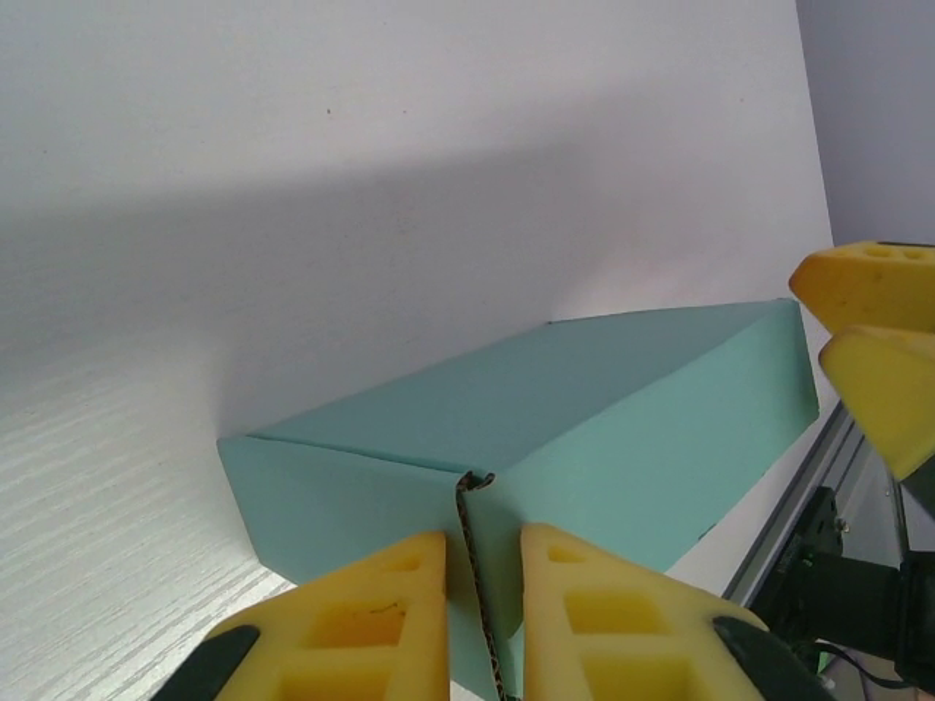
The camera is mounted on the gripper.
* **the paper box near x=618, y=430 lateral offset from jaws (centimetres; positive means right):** +2.8
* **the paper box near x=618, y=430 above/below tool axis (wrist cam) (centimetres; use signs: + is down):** -0.9
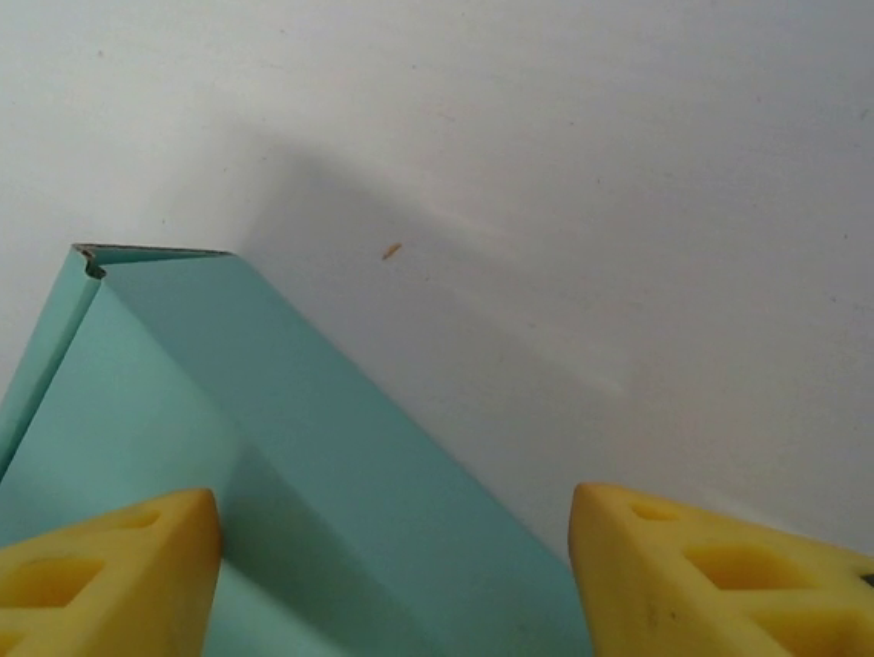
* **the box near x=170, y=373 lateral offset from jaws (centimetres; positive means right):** -3.6
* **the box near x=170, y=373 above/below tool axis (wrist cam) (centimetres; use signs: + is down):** -1.8
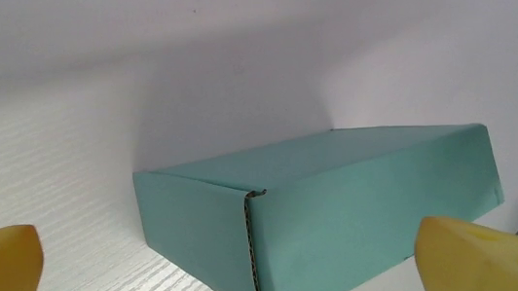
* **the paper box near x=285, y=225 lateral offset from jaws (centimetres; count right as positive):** +2.0
